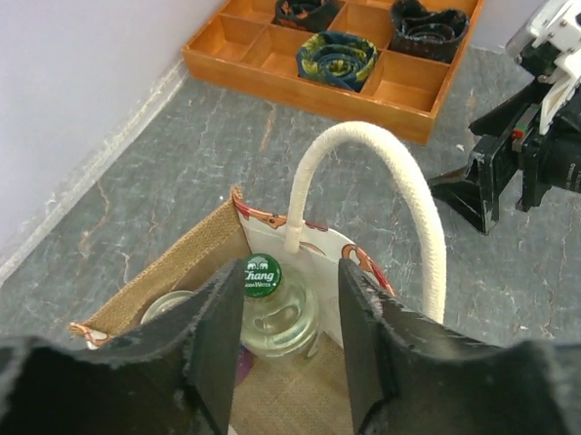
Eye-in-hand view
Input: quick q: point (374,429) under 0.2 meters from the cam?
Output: Yes.
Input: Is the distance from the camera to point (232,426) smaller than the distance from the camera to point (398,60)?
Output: Yes.
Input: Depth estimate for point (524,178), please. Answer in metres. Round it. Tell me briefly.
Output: Roughly 0.29 meters from the viewpoint.
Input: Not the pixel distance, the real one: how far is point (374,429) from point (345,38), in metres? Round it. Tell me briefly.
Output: About 0.48 meters apart.
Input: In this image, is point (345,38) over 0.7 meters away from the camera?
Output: No.
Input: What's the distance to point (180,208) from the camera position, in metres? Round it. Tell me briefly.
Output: 0.44 meters.
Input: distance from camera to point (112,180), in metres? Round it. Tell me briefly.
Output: Somewhere near 0.47 meters.
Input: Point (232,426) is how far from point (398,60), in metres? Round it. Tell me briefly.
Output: Close to 0.44 meters.
